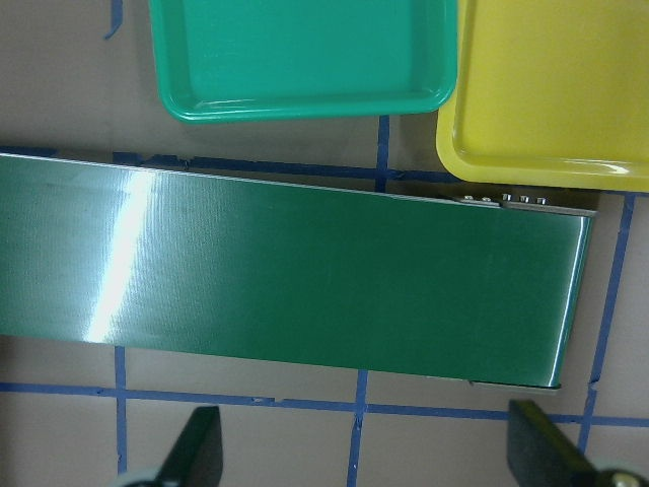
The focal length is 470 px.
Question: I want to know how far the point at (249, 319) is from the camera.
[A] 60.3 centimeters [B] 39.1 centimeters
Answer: B

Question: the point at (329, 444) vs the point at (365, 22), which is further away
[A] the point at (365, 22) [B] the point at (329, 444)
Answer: B

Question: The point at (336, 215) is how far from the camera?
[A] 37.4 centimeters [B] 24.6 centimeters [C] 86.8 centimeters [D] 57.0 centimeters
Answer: A

